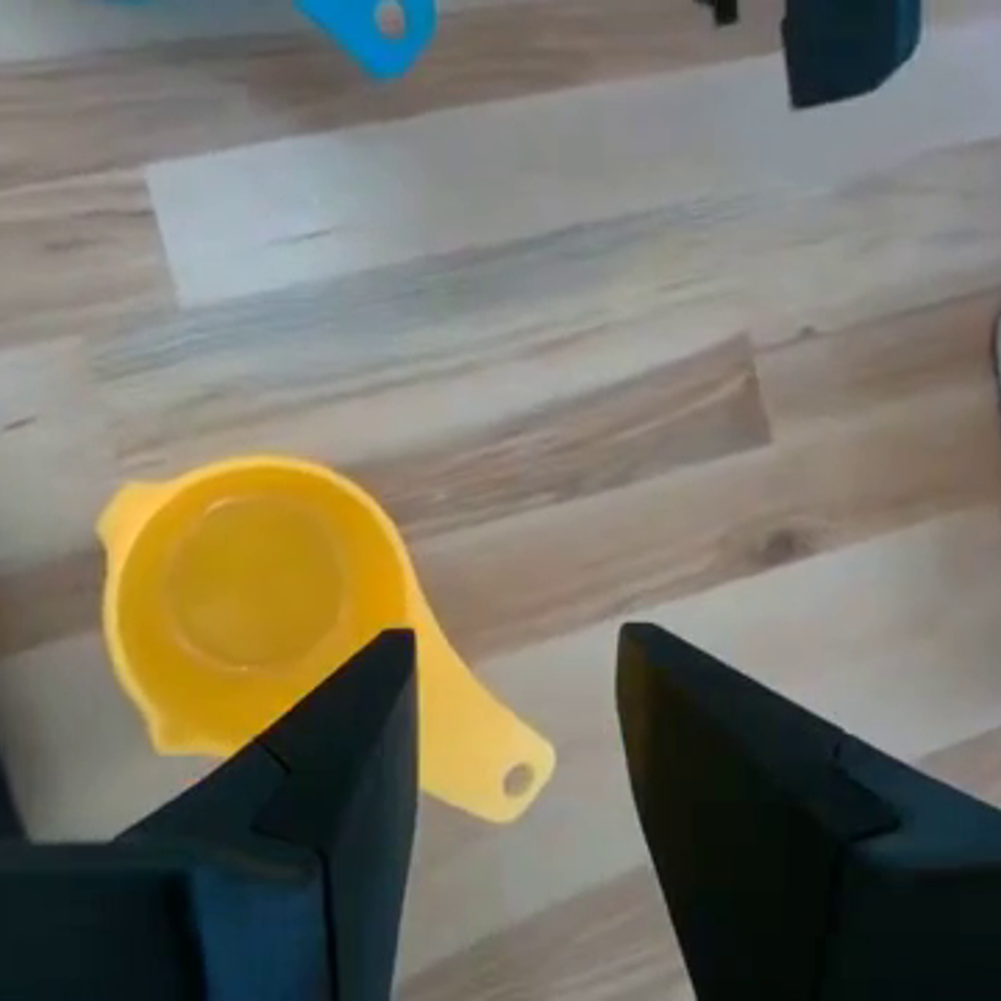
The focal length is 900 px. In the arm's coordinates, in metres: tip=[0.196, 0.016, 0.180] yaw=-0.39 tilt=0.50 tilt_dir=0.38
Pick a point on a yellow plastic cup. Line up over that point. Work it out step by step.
Yellow plastic cup: pixel (262, 579)
Going straight down, the gripper lands at: (256, 569)
Offset right in the image ≈ 0.002 m
Offset up in the image ≈ -0.004 m
Image right, in the arm's axes = (cos(yaw), sin(yaw)) = (cos(-0.39), sin(-0.39)) = (0.925, -0.380)
Image up, in the arm's axes = (-sin(yaw), cos(yaw)) = (0.380, 0.925)
Move = offset right * image right + offset up * image up = 0.002 * (0.925, -0.380) + (-0.004) * (0.380, 0.925) = (0.000, -0.004) m
New position = tip + move = (0.196, 0.016) + (0.000, -0.004) = (0.196, 0.012) m
Distance to move = sqrt(0.000^2 + (-0.004)^2) = 0.004 m
Lined up before the move (within 0.02 m)? 0.004 < 0.02, so yes
